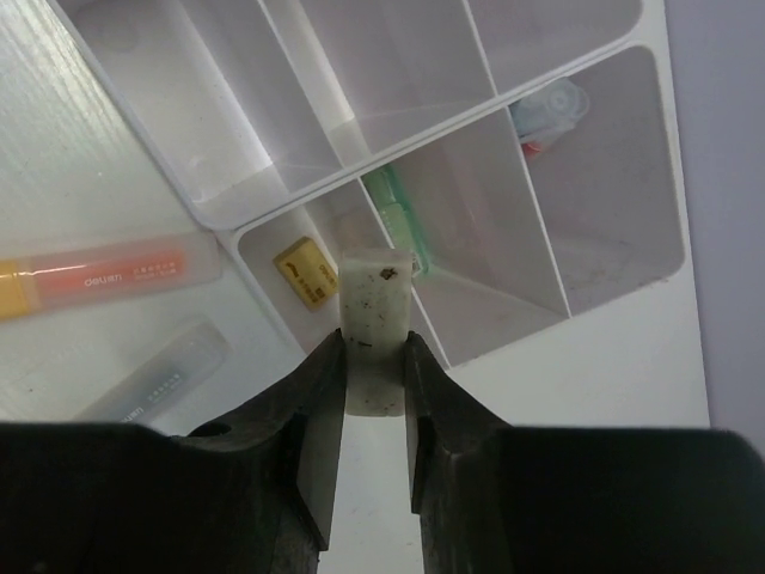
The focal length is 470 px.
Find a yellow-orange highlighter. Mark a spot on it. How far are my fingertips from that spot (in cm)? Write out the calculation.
Where the fingertips would meet: pixel (374, 344), depth ≈ 14.9 cm
Yellow-orange highlighter: pixel (60, 280), depth ≈ 18.9 cm
Forward = object depth − fingertip depth = 18.9 − 14.9 = 4.0 cm
Right of the fingertips ≈ -13.0 cm
Down from the fingertips ≈ -2.0 cm
Total distance = √(forward² + right² + down²) = √(4.0² + (-13.0)² + (-2.0)²) = 13.7 cm
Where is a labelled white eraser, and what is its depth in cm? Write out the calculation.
Pixel: (375, 275)
Edges: (342, 332), (408, 332)
Span in the image = 408 − 342 = 66 px
Actual span ≈ 1.9 cm
Distance from the camera = focal length × actual span ÷ span in the image = 470 × 1.9 ÷ 66 = 13.5 cm
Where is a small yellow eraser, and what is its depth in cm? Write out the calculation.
Pixel: (304, 266)
Edges: (290, 246), (327, 299)
Span in the image = √((327 − 290)² + (299 − 246)²) = 65 px
Actual span ≈ 3.4 cm
Distance from the camera = focal length × actual span ÷ span in the image = 470 × 3.4 ÷ 65 = 24.6 cm
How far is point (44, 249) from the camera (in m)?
0.196
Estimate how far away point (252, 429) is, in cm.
7.4
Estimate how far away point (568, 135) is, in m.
0.197
